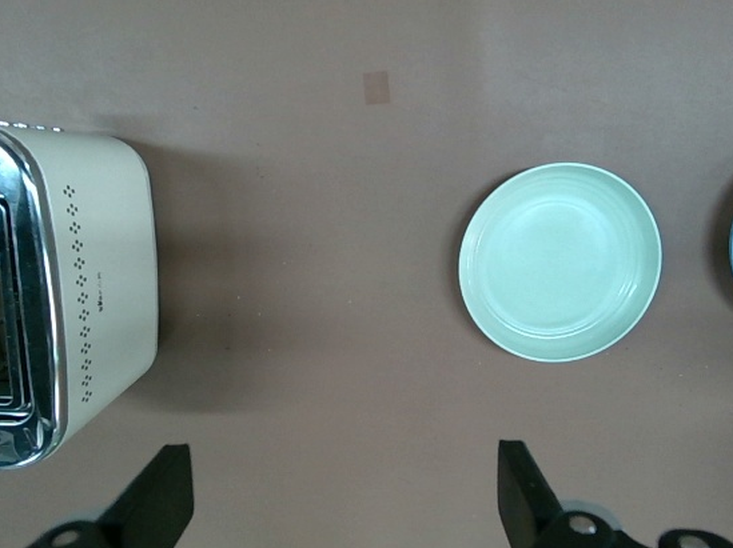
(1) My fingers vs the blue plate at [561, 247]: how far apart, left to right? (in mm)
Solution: 190 millimetres right.
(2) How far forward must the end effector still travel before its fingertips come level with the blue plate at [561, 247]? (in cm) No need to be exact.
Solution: Approximately 36 centimetres.
